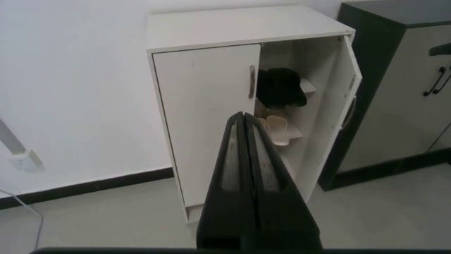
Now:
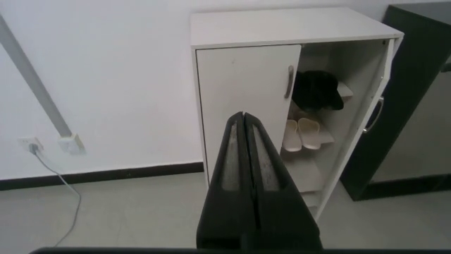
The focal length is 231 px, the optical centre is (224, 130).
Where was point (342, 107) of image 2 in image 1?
[305, 103]
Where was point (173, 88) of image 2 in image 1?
[136, 93]
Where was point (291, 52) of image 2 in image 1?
[251, 52]
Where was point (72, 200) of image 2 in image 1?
[33, 221]
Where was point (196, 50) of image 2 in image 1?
[153, 54]
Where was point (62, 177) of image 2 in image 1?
[18, 198]
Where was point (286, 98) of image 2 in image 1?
[250, 98]
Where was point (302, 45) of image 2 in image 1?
[261, 44]
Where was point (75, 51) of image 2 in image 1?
[20, 59]
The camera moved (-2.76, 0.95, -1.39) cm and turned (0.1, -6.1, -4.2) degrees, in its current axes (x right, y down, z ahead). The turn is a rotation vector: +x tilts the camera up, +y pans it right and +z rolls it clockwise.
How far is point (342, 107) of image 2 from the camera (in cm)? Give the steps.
Match in image 1: (305, 103)
Lens distortion: small
Corrected for the turn = (305, 103) rotated by (-0.1, 6.1, 4.2) degrees = (336, 109)
Shift in x = 336 - 342 = -6 px, too small to triangulate
Depth ~ 77.2 cm
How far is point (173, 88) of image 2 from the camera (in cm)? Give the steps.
Match in image 1: (136, 93)
Lens distortion: small
Corrected for the turn = (136, 93) rotated by (-0.1, 6.1, 4.2) degrees = (166, 89)
Shift in x = 166 - 173 = -7 px, too small to triangulate
Depth ~ 100.3 cm
